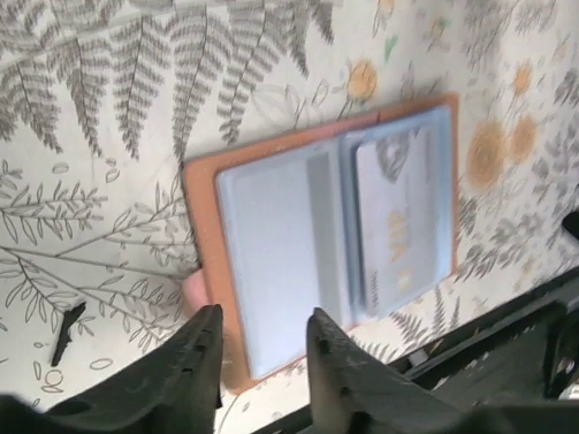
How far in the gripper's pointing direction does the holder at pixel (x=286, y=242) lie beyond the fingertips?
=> Along where the gripper points, the separation between its tips and the holder at pixel (x=286, y=242) is 5.9 centimeters.
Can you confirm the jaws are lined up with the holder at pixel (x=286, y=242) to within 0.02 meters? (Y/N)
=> N
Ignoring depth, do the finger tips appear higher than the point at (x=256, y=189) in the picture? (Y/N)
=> N.
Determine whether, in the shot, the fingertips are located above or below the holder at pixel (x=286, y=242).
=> In the shot, the fingertips are below the holder at pixel (x=286, y=242).
